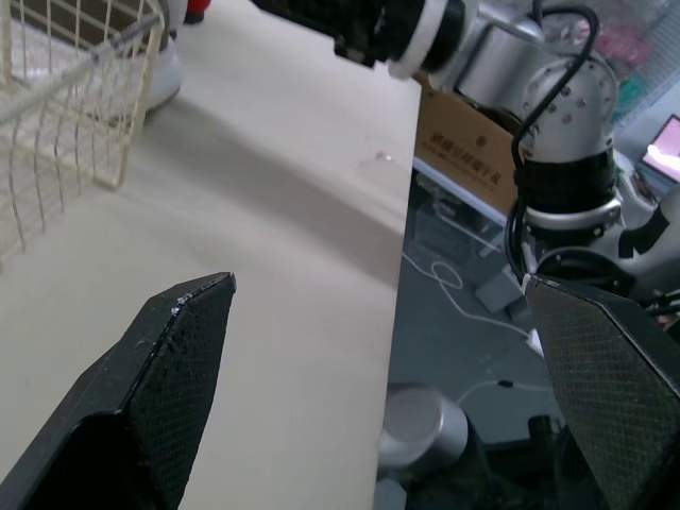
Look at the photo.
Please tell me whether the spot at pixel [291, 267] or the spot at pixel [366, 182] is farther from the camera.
spot at pixel [366, 182]
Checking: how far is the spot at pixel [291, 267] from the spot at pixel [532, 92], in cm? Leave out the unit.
19.2
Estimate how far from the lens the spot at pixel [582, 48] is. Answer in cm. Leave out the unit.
25.5
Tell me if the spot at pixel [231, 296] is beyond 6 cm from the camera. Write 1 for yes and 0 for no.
1
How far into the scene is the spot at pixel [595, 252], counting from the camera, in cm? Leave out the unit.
30.0
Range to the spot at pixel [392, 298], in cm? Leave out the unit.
30.6
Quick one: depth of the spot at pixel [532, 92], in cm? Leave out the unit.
26.6
